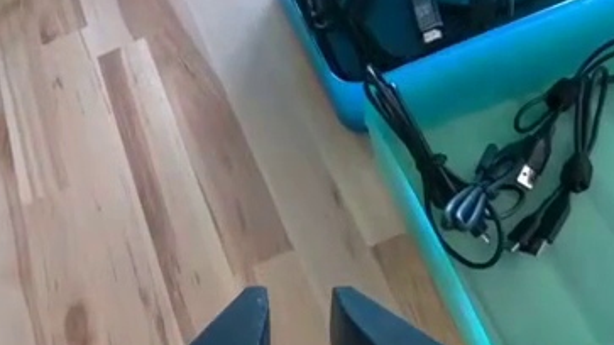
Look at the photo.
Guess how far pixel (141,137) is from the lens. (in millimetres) Roughly 417 millimetres from the viewpoint.
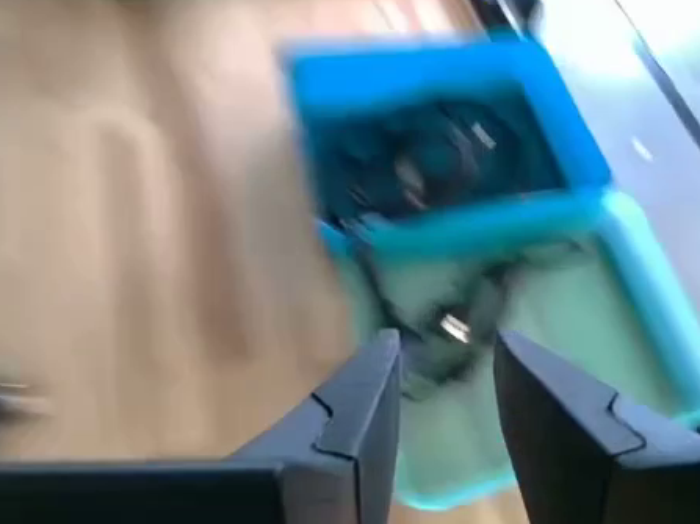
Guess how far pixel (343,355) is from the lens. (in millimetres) Roughly 393 millimetres from the viewpoint.
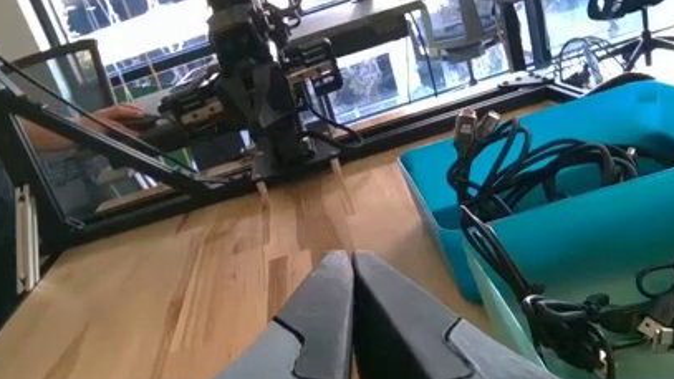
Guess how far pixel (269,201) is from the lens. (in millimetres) Roughly 710 millimetres from the viewpoint.
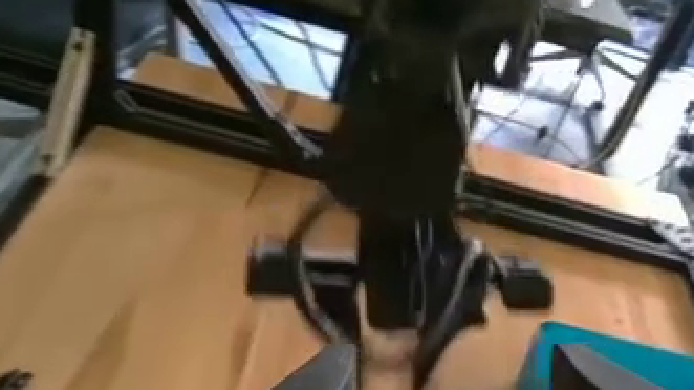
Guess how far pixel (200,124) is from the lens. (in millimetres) Roughly 819 millimetres from the viewpoint.
